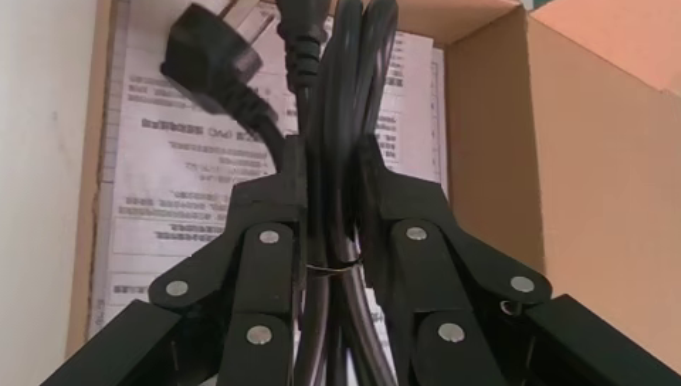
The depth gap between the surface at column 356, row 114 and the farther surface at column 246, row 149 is 11.3 cm.
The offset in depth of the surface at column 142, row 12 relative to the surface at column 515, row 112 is -5.3 cm.
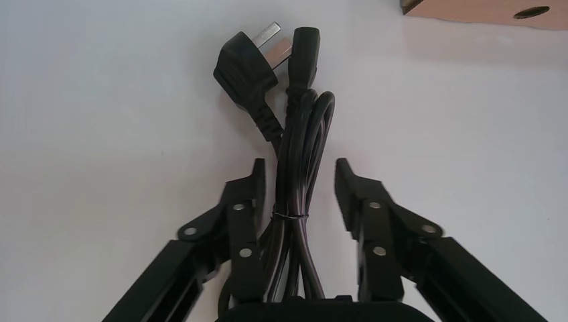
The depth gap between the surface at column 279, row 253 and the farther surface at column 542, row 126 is 6.6 cm.
